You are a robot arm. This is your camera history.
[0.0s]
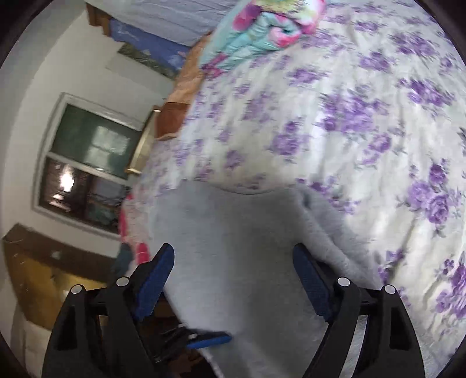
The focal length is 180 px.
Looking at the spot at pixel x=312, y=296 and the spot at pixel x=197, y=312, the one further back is the spot at pixel x=197, y=312.
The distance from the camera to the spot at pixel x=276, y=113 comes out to 21.1 cm.
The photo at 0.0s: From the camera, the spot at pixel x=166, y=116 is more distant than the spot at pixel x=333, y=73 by 47.2 cm.
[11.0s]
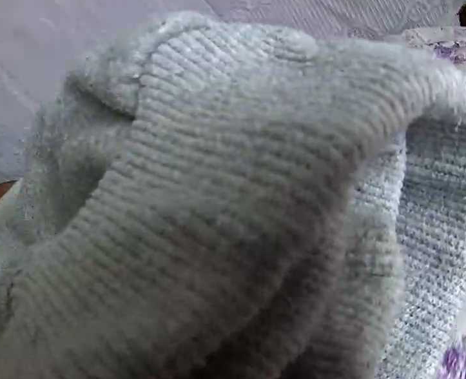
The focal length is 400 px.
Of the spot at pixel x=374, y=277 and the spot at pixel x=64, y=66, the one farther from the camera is the spot at pixel x=64, y=66.
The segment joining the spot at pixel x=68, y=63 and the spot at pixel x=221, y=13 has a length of 33.1 cm.
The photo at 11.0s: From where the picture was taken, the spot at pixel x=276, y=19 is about 55.9 cm away.
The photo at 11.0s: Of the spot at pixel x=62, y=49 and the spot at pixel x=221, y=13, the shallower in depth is the spot at pixel x=221, y=13.
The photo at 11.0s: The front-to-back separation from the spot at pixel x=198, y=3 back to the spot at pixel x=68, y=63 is 12.6 cm.
